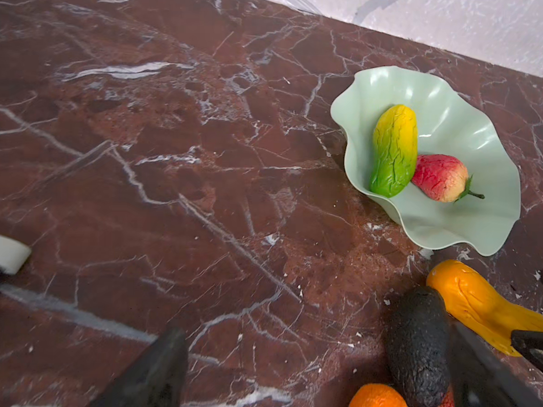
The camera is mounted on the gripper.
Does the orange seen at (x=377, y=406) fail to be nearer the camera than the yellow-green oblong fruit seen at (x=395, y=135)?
No.

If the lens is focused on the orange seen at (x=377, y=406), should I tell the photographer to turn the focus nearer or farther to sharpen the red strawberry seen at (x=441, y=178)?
Farther.

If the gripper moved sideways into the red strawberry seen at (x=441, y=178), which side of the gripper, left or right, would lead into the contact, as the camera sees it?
Right.

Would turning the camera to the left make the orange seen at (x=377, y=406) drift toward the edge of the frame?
Yes.

